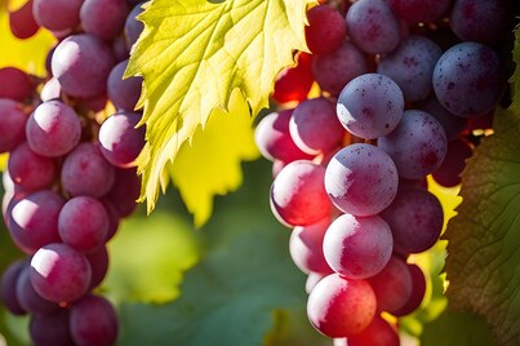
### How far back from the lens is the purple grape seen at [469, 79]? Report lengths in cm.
37.0 centimetres.

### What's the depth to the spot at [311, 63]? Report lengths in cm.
Roughly 39.7 centimetres.

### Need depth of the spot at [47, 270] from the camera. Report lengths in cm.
Approximately 41.1 centimetres.

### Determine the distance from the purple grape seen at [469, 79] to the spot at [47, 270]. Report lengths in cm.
Somewhere around 13.0 centimetres.

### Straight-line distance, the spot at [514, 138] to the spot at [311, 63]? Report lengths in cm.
Just about 5.9 centimetres.

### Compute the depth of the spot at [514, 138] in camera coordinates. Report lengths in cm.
37.3 centimetres or so.

